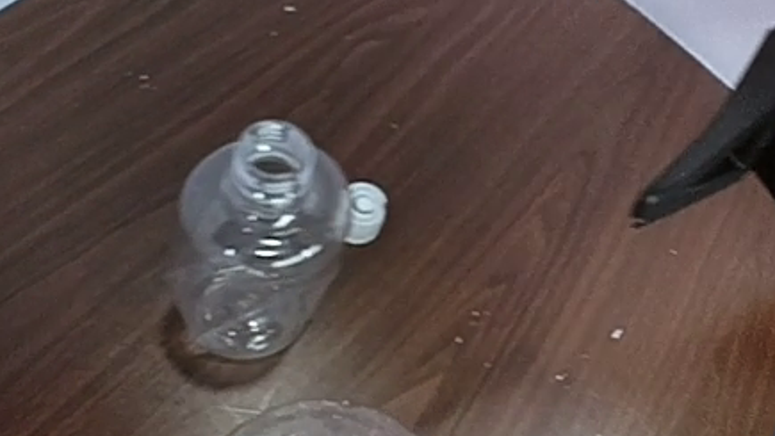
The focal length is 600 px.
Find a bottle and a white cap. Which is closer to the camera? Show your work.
Bottle: pixel (268, 223), depth ≈ 21.9 cm
White cap: pixel (367, 196), depth ≈ 37.5 cm
Compare the depths: 21.9 < 37.5
Closer: bottle
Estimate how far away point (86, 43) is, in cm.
42.9
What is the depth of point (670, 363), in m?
0.372
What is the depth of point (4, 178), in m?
0.358
